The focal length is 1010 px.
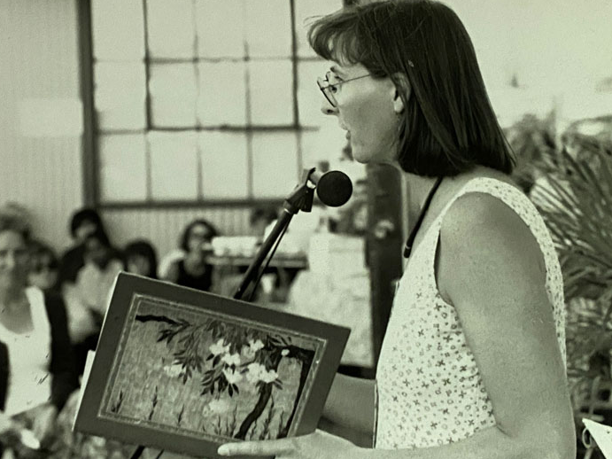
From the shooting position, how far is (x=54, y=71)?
5645mm

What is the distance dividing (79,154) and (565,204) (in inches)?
147

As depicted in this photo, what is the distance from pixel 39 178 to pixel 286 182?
4.53 feet

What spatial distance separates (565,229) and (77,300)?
2244 millimetres

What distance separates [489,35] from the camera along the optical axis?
343 cm

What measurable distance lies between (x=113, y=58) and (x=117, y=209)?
2.80ft

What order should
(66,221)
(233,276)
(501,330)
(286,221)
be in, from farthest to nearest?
(66,221), (233,276), (286,221), (501,330)

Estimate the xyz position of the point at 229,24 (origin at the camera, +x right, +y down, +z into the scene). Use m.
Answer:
(-0.42, -1.13, 5.53)

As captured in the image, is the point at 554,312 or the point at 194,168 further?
the point at 194,168

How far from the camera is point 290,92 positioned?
5.50 m

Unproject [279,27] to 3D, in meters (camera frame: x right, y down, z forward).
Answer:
(-0.14, -1.09, 5.46)

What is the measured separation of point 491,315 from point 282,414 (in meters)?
0.33

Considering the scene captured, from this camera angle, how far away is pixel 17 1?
5534 mm

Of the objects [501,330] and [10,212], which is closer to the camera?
[501,330]

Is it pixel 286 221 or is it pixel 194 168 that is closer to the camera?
pixel 286 221

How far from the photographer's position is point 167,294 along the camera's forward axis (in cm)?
126

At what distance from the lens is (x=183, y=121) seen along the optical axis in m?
5.65

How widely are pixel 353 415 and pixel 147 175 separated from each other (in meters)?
4.34

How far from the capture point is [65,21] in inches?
223

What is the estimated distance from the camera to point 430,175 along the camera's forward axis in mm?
1324

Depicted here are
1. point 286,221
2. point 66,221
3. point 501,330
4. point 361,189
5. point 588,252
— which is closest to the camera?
point 501,330

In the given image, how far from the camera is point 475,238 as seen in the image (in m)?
1.14

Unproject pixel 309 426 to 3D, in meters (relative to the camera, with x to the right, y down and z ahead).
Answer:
(0.00, 0.26, 1.31)
